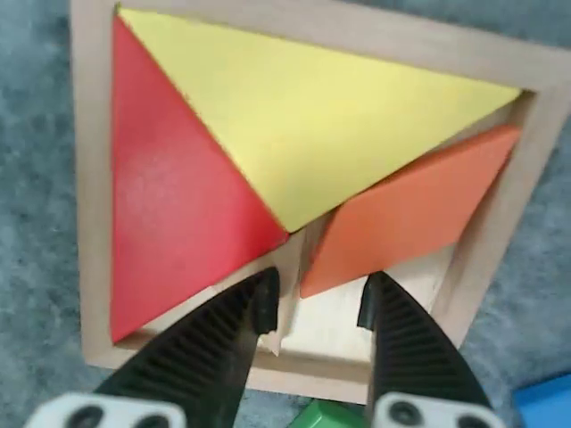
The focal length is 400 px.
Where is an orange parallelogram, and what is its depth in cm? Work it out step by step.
Location: (410, 215)
Edges: (302, 277), (507, 160)
Size in the image = sqrt((507 - 302)^2 + (277 - 160)^2) = 236 px
Physical size ≈ 7.7 cm
Depth = focal length * physical size / size in the image = 400 * 7.7 / 236 = 13.1 cm
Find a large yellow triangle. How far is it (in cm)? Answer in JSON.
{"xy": [312, 125], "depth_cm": 12.4}
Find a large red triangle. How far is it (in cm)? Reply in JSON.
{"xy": [170, 215], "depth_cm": 14.3}
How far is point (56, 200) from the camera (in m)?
0.155
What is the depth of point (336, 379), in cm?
16.4
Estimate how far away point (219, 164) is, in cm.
13.3
